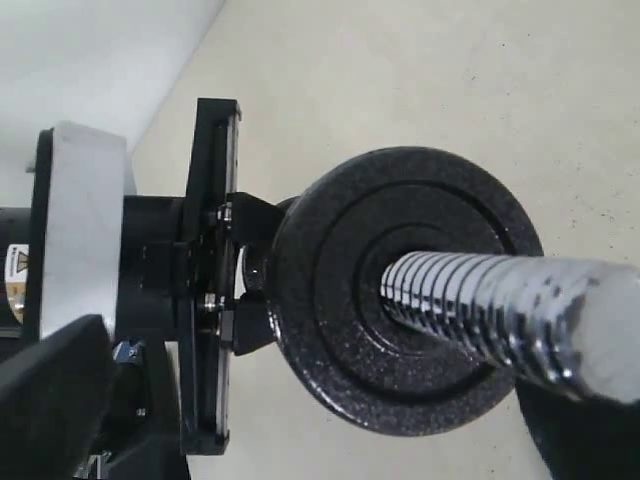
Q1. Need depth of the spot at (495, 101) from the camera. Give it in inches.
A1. ~13.2 inches

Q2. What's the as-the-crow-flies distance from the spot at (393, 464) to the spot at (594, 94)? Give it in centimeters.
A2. ~25.5 centimeters

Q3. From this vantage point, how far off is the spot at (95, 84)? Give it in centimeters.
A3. ~75.8 centimeters

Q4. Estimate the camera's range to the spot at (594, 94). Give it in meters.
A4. ~0.286 meters

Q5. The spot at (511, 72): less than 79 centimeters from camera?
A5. Yes

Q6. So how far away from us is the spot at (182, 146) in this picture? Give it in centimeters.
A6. ~71.0 centimeters

